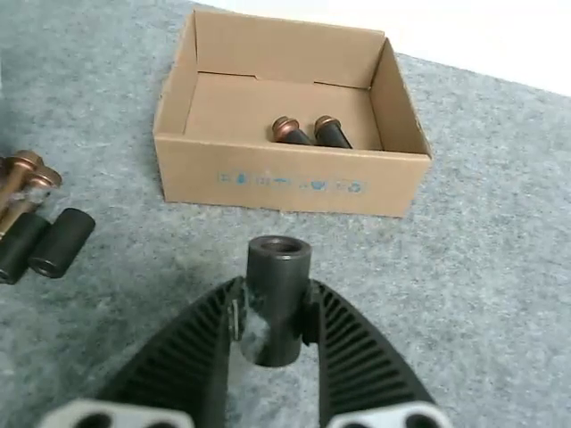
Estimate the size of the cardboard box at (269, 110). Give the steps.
True size ~ 15.4 cm
Opposite edges: (159, 102), (419, 123)
Size in pixels = sqrt((419 - 159)**2 + (123 - 102)**2) = 261 px
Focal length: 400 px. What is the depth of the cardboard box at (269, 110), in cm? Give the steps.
Distance from the camera = focal length * true size / size in pixels = 400 * 15.4 / 261 = 23.6 cm
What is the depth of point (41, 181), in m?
0.22
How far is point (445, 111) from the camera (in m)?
0.35
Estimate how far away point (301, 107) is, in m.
0.32
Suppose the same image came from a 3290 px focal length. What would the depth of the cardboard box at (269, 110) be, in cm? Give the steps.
Distance from the camera = focal length * true size / size in pixels = 3290 * 15.4 / 261 = 194.1 cm
